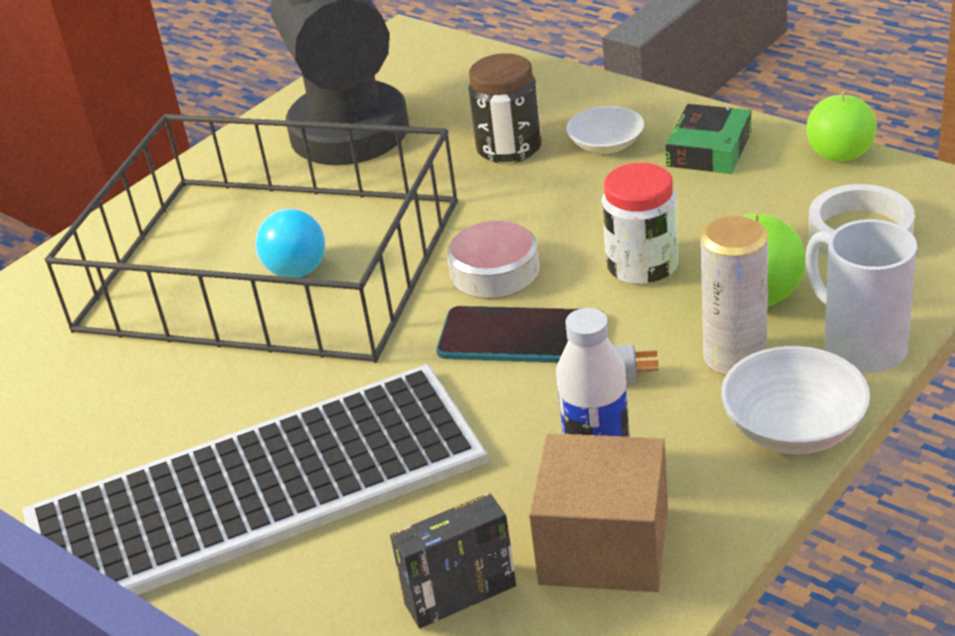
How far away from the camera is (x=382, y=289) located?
141.1cm

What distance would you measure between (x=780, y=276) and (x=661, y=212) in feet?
0.40

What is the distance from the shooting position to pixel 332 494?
1.18 meters

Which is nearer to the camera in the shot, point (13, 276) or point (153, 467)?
point (153, 467)

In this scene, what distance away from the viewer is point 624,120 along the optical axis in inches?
62.16

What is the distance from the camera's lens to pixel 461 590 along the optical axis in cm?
107.5

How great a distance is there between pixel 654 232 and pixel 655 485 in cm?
33.4

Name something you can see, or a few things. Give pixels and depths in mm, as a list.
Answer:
- box [600,512]: 1047 mm

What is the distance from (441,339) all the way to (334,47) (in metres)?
0.37

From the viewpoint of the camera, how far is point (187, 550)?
1.14m

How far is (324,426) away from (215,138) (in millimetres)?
438

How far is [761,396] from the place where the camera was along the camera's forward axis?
1.22 meters

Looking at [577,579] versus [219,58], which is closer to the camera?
[577,579]

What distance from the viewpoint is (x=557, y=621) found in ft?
3.51

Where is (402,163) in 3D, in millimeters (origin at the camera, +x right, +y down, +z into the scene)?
(-76, -156, 1498)

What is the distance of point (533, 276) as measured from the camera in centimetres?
138.5

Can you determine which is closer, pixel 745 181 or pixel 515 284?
pixel 515 284

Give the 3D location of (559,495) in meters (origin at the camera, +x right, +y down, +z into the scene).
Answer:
(0.059, 0.127, 1.064)
